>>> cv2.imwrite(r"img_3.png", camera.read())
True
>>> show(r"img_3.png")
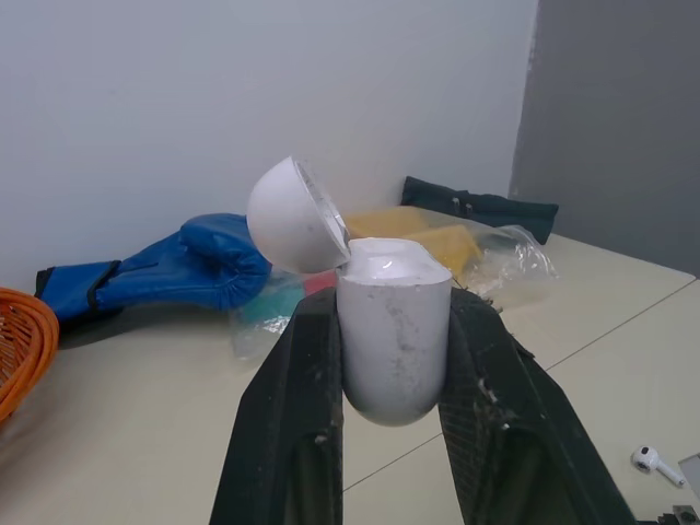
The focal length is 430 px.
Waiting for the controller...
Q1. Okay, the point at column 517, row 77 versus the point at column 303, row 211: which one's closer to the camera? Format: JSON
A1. {"result": "point at column 303, row 211"}

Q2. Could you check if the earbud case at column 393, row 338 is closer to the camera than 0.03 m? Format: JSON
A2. {"result": false}

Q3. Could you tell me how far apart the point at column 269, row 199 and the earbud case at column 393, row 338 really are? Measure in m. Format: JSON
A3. {"result_m": 0.032}

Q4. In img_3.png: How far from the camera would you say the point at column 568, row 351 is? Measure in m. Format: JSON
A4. {"result_m": 0.428}

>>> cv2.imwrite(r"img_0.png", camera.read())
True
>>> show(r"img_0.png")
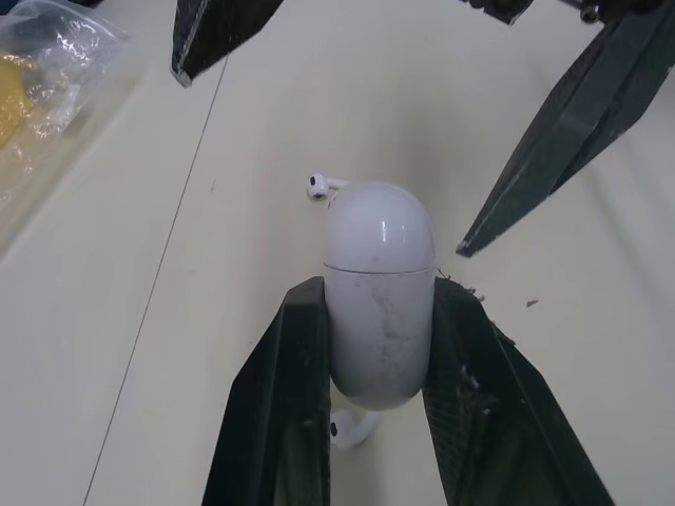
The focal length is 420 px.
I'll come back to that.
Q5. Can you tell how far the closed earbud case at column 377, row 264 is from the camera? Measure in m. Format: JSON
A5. {"result_m": 0.073}

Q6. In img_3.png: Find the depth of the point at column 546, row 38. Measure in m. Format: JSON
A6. {"result_m": 0.827}

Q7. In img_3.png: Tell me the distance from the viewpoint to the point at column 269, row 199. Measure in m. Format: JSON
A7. {"result_m": 0.074}

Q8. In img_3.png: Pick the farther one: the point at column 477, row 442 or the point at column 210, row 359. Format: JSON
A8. {"result": "point at column 210, row 359"}

